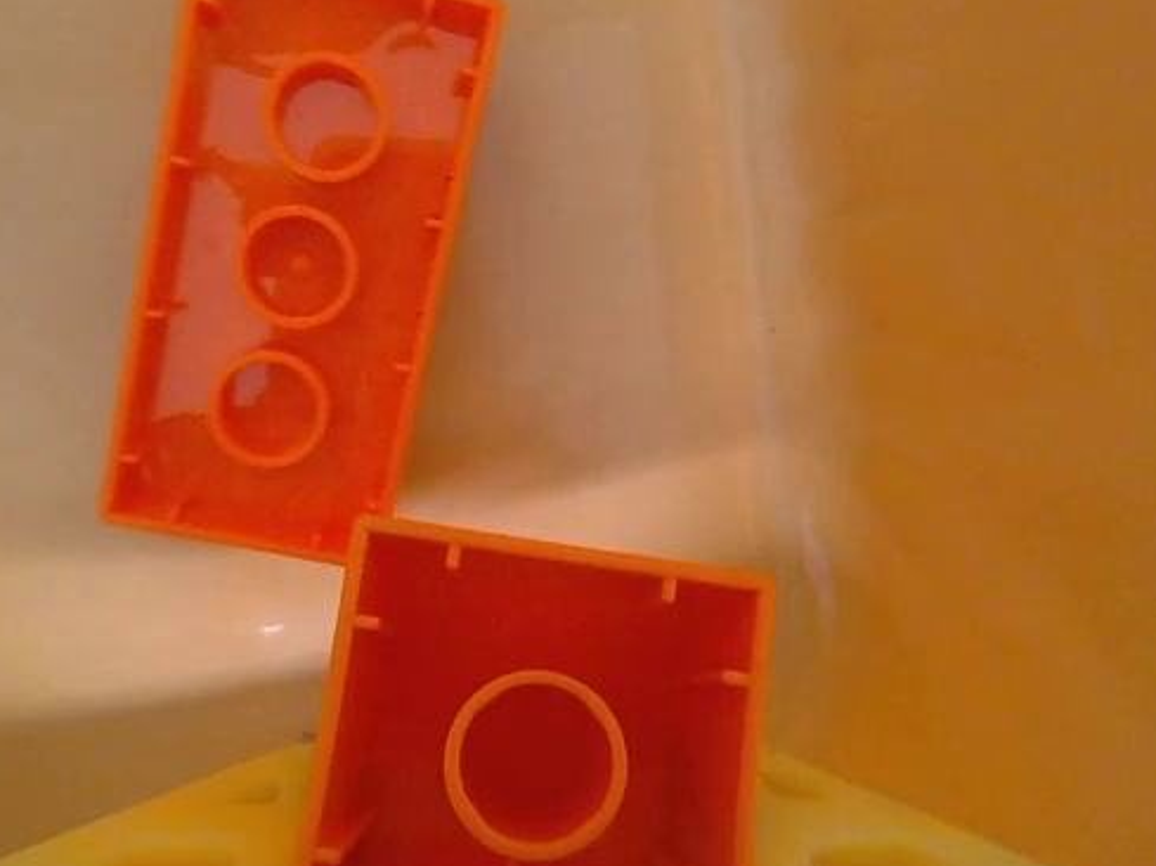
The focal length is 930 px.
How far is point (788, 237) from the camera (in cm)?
11.5
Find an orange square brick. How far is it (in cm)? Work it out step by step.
Position in the image: (528, 824)
Edges: (320, 744), (752, 808)
Apparent span = sqrt((752 - 320)^2 + (808 - 744)^2) = 437 px
Physical span ≈ 3.0 cm
Depth = focal length * physical span / apparent span = 930 * 3.0 / 437 = 6.4 cm
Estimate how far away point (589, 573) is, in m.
0.069
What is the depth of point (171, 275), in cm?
10.1
